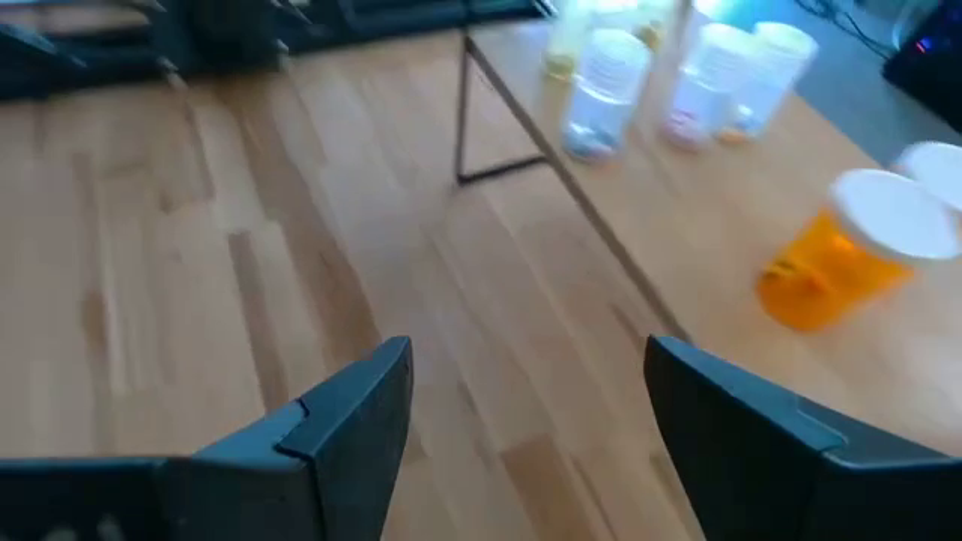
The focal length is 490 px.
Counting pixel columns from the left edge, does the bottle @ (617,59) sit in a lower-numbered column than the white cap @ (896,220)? yes
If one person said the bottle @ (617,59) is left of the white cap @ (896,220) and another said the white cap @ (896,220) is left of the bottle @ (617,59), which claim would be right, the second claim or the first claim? the first claim
